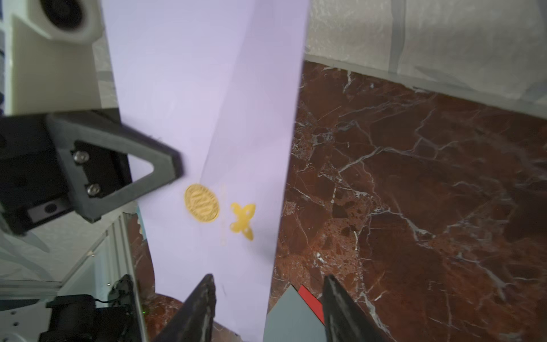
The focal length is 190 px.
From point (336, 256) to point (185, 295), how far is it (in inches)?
9.04

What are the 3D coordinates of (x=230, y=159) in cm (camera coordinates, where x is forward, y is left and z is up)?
(10.0, 1.9, 0.6)

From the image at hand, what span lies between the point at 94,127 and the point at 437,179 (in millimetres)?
401

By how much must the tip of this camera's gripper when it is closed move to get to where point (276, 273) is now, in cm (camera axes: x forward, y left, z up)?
(24.0, -1.6, -11.4)

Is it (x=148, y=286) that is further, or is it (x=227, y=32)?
(x=148, y=286)

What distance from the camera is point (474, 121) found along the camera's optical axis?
0.30m

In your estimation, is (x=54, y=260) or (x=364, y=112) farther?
(x=54, y=260)

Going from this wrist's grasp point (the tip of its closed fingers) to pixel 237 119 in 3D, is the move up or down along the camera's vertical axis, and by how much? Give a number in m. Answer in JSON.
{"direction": "up", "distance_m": 0.074}

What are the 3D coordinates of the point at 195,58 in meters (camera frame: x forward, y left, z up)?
(0.088, 0.033, 0.049)

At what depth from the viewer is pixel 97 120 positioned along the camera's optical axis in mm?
118

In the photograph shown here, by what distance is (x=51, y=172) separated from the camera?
4.85 inches

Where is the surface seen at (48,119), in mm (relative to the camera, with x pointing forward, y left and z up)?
(111, 127, 28)

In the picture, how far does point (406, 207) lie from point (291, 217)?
185 mm

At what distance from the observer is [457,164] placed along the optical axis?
28.6 cm

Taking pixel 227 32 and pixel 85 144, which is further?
pixel 85 144

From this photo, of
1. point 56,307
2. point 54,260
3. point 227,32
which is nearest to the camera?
point 227,32

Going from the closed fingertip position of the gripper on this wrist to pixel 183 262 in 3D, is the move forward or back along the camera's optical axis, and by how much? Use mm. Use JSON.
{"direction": "forward", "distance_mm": 55}

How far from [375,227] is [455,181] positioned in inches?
4.97

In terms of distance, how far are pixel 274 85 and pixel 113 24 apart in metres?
0.09

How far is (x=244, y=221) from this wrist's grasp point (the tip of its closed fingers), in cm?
3.3

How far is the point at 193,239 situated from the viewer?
135mm

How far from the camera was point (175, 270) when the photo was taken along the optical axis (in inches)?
6.24

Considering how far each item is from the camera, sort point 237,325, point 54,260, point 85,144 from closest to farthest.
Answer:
point 85,144, point 237,325, point 54,260

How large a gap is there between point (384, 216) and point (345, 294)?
26.9 centimetres

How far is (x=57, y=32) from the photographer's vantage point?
11.1 cm

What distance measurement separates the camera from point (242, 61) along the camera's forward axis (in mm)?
80

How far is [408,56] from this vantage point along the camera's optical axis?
378 mm
